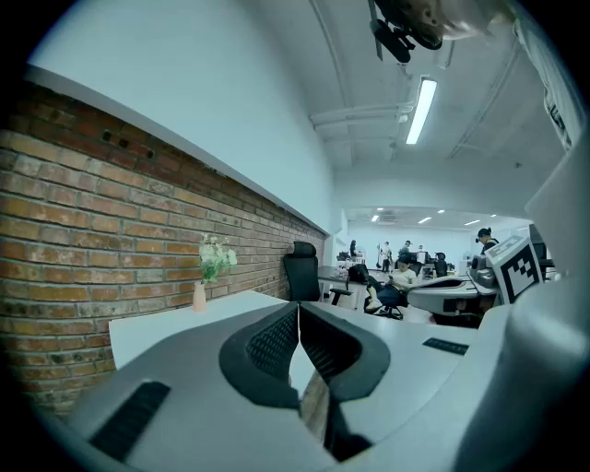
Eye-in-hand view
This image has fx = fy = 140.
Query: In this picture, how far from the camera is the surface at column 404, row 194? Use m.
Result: 2.34
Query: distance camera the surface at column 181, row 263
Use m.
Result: 0.50
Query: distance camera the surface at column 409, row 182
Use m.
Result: 2.32
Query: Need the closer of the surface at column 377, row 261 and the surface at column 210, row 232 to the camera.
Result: surface at column 210, row 232
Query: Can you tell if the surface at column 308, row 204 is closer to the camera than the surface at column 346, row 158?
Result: Yes.
